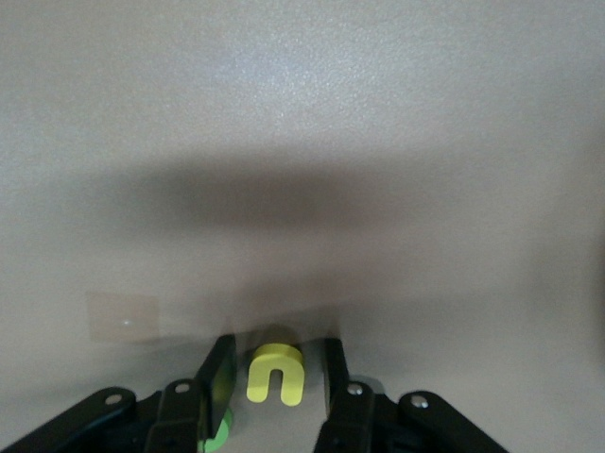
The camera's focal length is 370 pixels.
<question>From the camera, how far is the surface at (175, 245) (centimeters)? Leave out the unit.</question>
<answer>14.5</answer>
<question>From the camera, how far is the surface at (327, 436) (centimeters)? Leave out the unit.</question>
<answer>8.9</answer>
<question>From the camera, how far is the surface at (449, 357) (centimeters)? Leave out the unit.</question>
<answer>15.7</answer>
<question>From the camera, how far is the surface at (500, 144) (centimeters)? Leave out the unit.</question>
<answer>13.6</answer>
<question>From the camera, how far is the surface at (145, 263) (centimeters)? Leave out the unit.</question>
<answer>14.7</answer>
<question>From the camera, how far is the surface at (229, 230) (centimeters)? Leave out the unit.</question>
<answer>14.4</answer>
